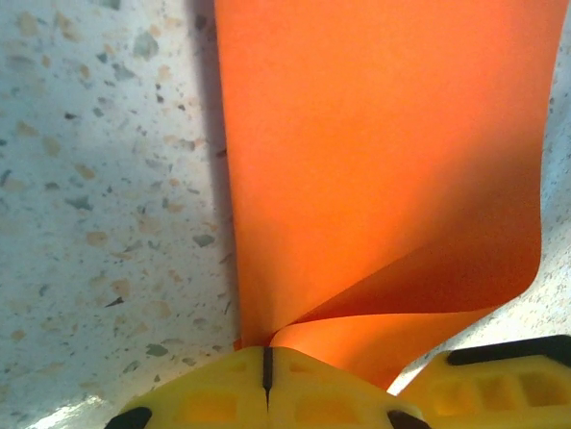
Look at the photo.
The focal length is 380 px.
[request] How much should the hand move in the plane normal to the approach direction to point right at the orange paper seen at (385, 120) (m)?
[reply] Right: 0.025 meters / up: 0.057 meters.
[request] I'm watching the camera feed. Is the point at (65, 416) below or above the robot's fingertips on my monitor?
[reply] Below.
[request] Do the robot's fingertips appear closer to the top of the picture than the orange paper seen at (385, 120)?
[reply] No.
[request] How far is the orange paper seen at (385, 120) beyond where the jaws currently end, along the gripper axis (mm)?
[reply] 17 millimeters.
